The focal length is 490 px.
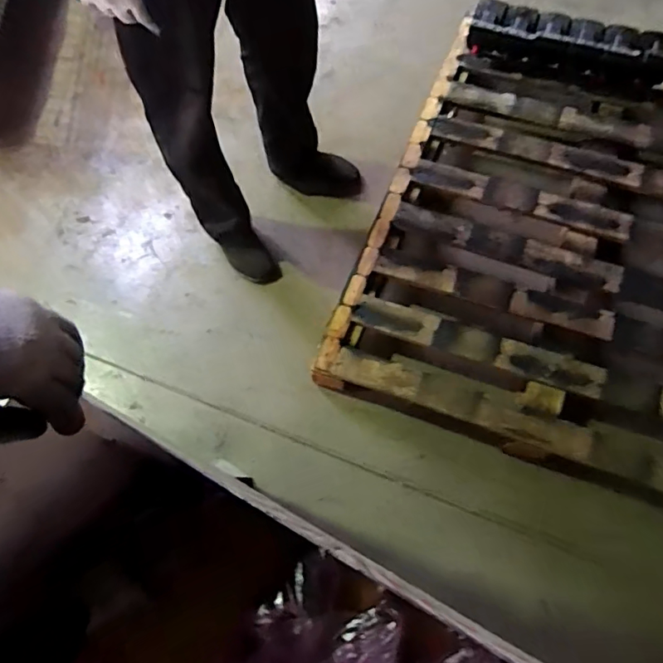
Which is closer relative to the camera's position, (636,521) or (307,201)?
(636,521)

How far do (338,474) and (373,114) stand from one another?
3.396ft

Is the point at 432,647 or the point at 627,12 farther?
the point at 627,12

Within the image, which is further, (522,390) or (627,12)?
(627,12)

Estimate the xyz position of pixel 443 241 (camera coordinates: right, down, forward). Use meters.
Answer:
(0.265, -0.206, 1.179)

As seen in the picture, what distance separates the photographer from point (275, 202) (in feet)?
4.516

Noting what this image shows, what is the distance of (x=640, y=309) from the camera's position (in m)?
1.061

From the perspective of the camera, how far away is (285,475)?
40.46 inches

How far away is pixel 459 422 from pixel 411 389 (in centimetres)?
11.8

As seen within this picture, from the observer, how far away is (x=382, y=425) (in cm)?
107.3

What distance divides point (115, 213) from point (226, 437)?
0.718 meters

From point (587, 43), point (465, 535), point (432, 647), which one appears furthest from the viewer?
point (587, 43)

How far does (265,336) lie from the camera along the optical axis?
3.990 feet

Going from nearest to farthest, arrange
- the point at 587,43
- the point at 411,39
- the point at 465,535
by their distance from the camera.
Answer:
the point at 465,535 < the point at 587,43 < the point at 411,39

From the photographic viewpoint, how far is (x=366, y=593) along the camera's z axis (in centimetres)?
72.4

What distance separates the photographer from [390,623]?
0.604 m

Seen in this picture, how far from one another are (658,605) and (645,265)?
730 mm

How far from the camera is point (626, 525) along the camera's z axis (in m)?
0.918

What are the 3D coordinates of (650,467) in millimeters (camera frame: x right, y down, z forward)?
(604, 261, 911)

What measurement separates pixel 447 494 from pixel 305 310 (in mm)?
543

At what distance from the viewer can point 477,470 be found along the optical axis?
102.1 cm

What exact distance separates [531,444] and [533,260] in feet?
1.377

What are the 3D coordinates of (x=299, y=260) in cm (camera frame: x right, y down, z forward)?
(-7.9, -17.6, 127.4)
